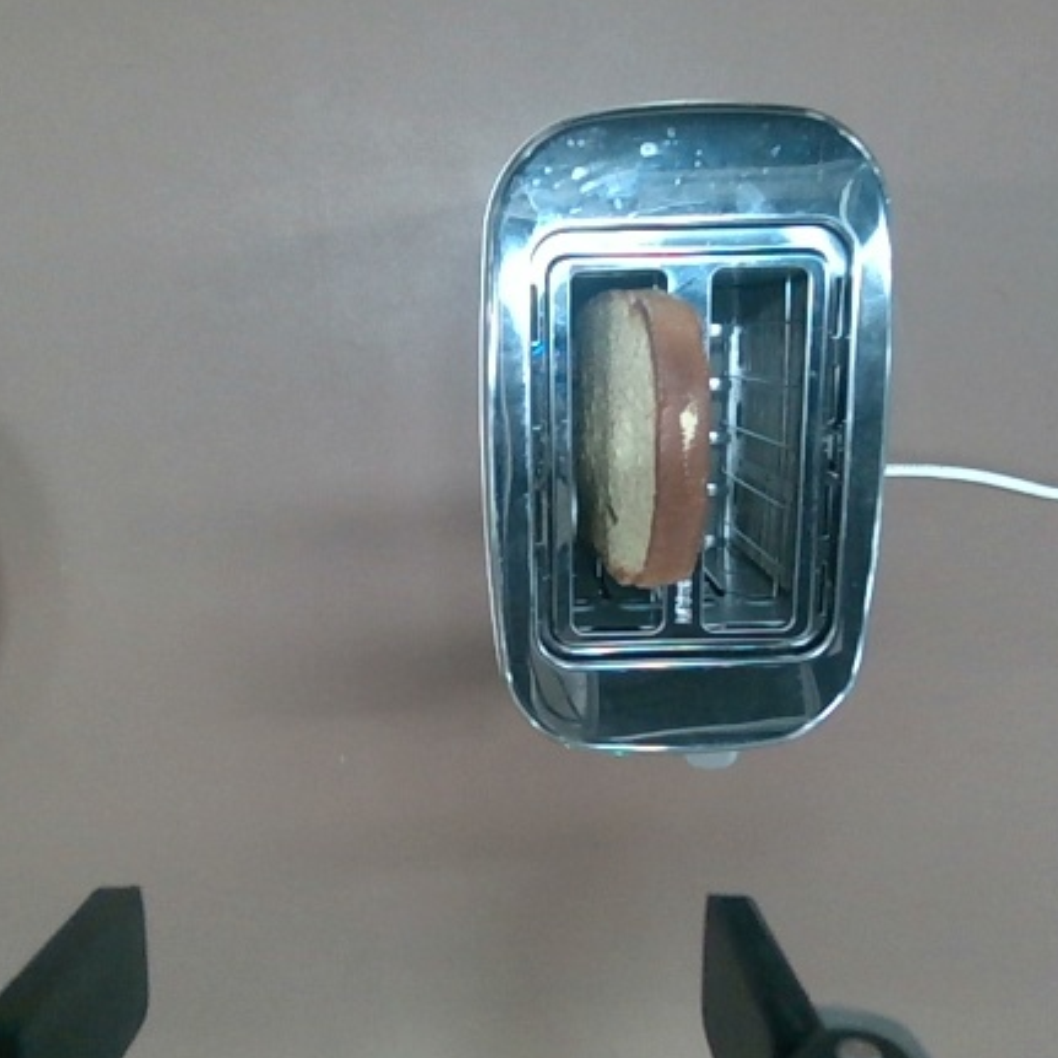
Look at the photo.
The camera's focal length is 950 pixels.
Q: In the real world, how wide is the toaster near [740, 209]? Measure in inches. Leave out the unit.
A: 6.1
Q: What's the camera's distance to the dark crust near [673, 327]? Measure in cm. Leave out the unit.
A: 31.0
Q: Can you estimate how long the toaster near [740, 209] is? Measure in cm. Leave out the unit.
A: 24.5
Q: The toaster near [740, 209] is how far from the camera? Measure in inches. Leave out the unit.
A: 13.3
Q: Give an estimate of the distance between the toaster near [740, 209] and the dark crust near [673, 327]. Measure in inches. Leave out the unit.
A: 2.5
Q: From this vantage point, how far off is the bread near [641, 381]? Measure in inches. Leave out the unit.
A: 12.7
